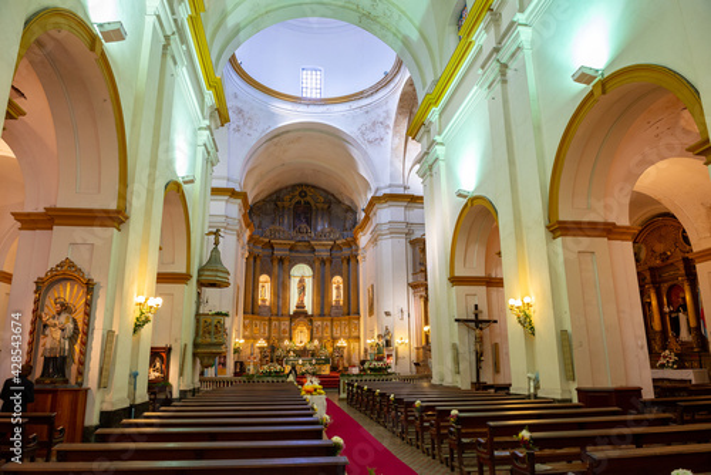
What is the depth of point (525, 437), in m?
3.974
